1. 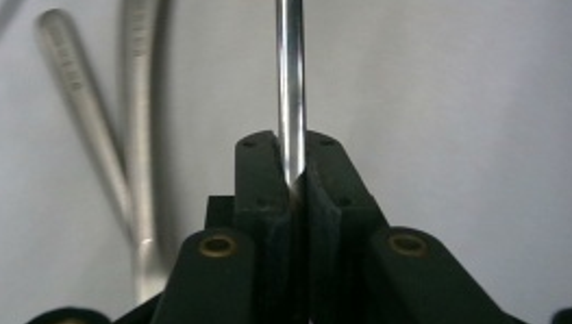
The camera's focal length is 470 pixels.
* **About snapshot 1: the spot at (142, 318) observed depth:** 66 millimeters
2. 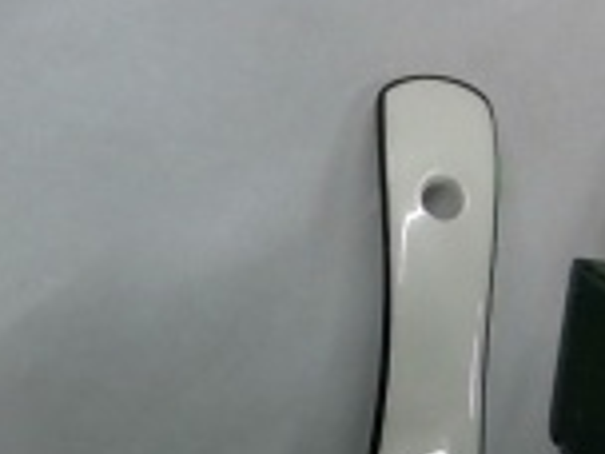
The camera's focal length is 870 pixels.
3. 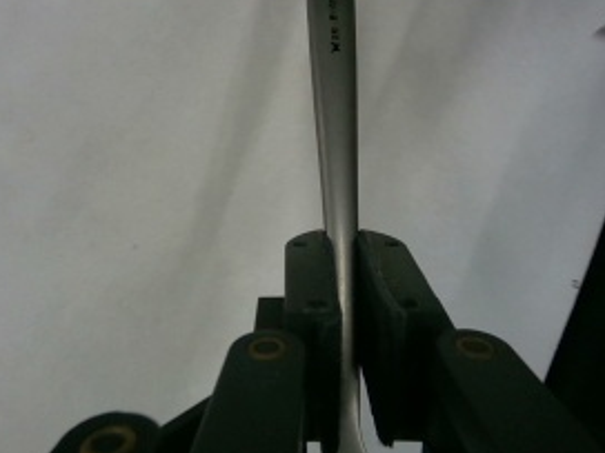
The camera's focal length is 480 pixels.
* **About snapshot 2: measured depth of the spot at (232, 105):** 130 millimeters
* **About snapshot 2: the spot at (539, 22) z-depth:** 139 millimeters
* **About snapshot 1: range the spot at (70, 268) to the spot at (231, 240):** 104 millimeters
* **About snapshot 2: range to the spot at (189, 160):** 128 millimeters
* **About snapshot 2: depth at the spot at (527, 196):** 137 millimeters
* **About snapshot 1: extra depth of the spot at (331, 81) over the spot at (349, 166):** 78 millimeters
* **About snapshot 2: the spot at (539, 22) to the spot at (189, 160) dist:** 58 millimeters
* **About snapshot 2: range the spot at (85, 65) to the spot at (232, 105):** 23 millimeters
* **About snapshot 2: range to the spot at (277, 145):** 131 millimeters
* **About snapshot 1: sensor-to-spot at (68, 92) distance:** 165 millimeters
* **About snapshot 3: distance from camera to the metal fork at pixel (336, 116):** 96 millimeters
